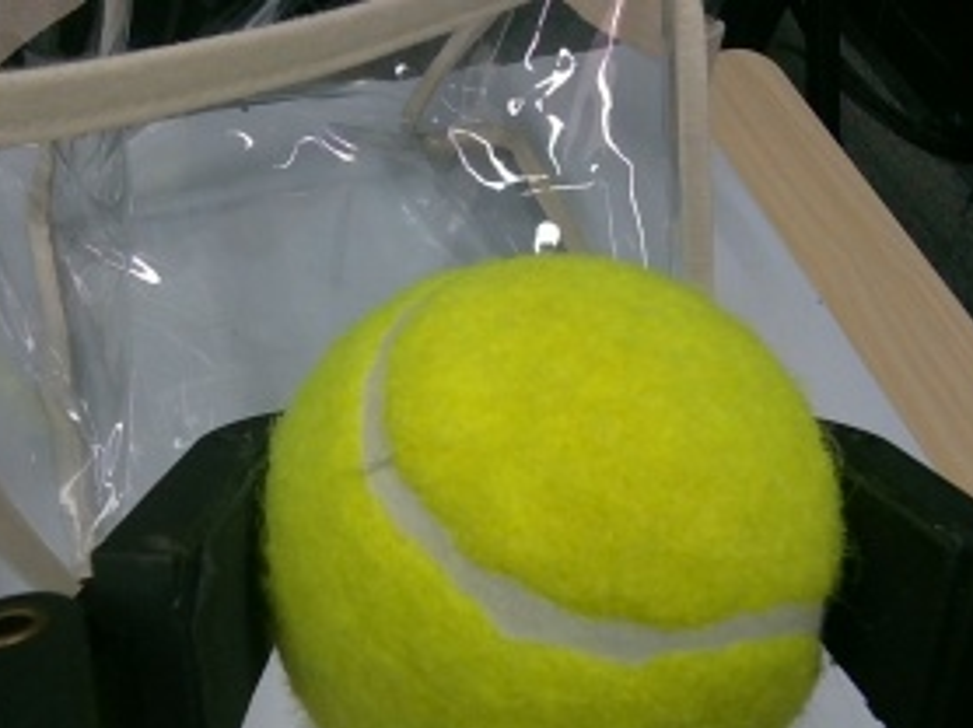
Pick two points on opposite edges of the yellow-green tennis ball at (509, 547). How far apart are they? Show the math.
Real size ≈ 5.8 cm
Edge pixels: (267, 547), (838, 547)
Size in pixels = 838 - 267 = 571 px
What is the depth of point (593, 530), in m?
0.065
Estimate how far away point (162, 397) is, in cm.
32.3
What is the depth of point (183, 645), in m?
0.066
